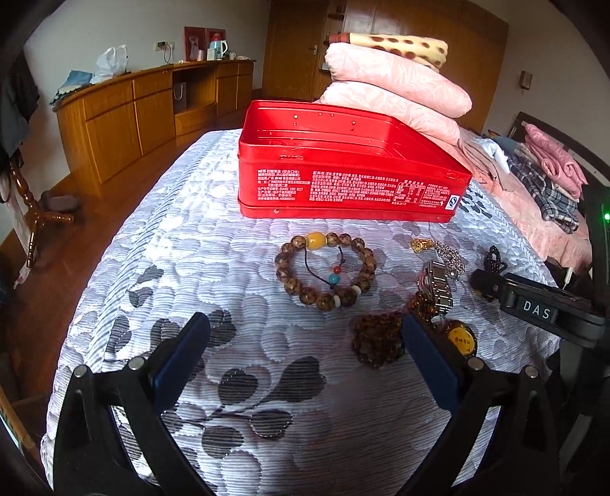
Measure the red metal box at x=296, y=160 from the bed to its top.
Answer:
2.7 inches
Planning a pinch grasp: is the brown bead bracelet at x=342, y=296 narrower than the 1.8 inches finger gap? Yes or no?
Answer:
no
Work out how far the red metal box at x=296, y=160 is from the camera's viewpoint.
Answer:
6.7 inches
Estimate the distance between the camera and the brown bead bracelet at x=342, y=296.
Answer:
5.9 inches
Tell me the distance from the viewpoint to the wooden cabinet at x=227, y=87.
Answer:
73.0 inches
